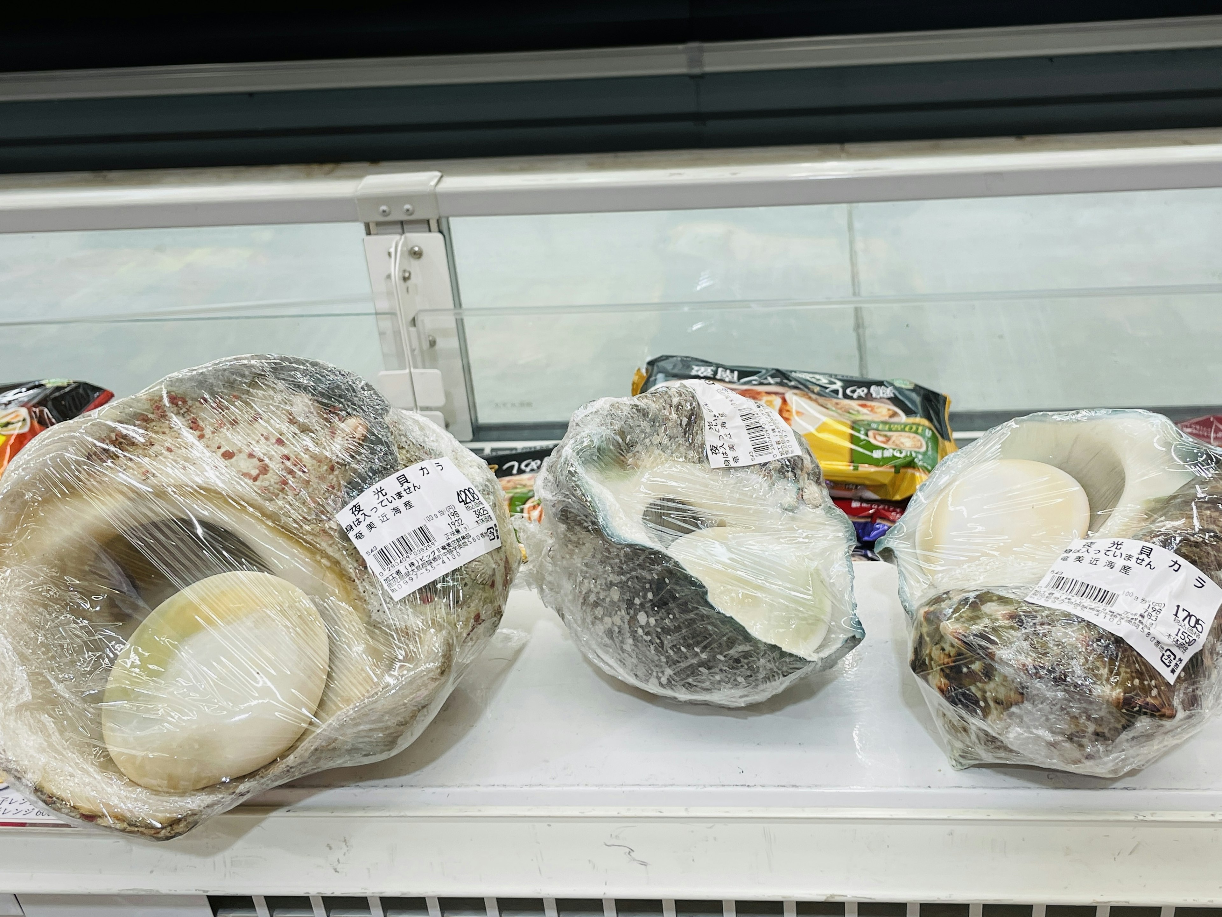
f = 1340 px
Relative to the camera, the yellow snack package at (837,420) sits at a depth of 31.2 inches.
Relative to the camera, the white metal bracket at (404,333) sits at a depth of 32.1 inches.
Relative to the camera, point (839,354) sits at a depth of 37.0 inches.
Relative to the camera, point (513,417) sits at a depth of 37.4 inches.
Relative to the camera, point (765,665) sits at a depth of 20.7 inches.
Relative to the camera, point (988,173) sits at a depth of 29.6 inches.
